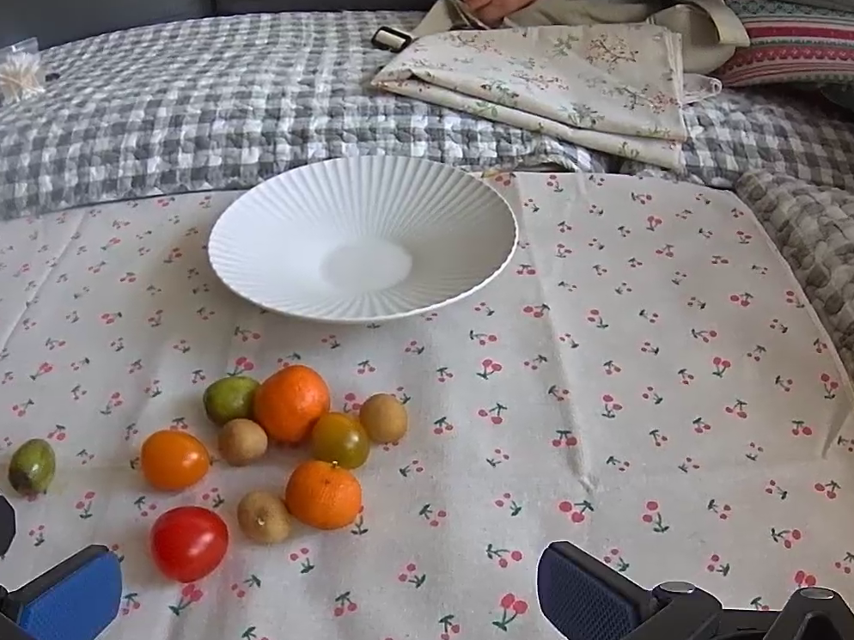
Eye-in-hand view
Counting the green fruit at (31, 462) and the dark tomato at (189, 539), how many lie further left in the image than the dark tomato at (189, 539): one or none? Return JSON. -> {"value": "one"}
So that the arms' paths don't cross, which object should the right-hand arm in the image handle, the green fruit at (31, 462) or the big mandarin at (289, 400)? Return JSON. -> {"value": "the big mandarin"}
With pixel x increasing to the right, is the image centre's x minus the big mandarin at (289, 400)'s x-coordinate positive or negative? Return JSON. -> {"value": "positive"}
